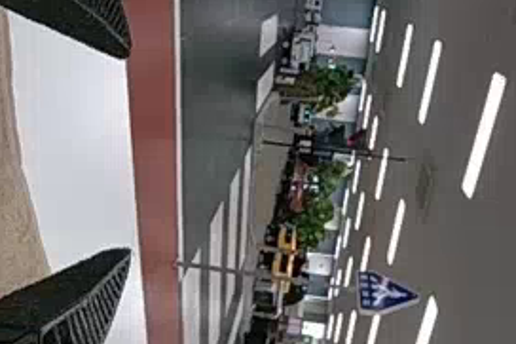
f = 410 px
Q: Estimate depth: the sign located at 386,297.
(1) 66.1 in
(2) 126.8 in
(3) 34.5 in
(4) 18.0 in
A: 2
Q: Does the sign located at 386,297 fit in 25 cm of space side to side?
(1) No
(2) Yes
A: 1
